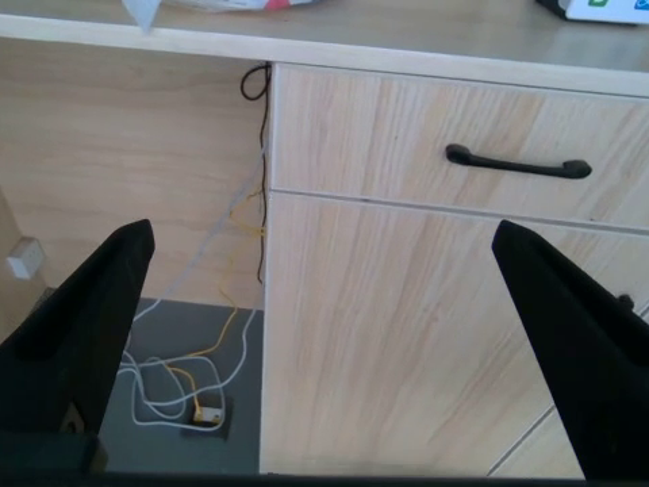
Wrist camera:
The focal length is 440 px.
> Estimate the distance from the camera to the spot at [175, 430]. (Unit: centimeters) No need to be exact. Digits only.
109
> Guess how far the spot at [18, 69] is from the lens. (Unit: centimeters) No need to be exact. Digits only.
91
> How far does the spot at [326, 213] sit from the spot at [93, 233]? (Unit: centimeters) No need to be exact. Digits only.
94
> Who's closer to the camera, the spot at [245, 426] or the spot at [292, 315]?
spot at [292, 315]
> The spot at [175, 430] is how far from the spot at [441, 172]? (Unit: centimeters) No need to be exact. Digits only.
96
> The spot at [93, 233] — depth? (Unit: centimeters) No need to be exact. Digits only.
119
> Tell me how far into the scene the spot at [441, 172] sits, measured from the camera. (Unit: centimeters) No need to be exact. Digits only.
45
